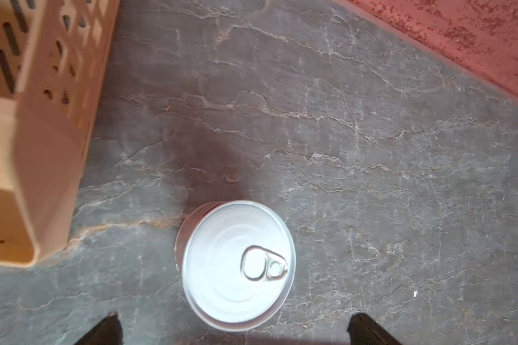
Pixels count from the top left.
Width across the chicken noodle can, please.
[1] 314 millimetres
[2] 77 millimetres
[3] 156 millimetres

2

